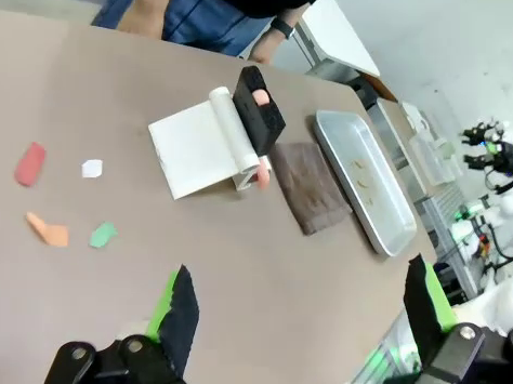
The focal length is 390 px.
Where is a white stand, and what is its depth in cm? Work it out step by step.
Location: (202, 146)
Opposite edges: (164, 169), (244, 132)
Span in pixels = √((244 − 164)² + (169 − 132)²) = 88 px
Real span ≈ 10.9 cm
Distance from the camera = focal length × real span / span in pixels = 390 × 10.9 / 88 = 48.3 cm
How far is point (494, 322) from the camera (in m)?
0.83
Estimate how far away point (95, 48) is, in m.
0.47
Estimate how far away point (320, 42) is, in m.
1.28
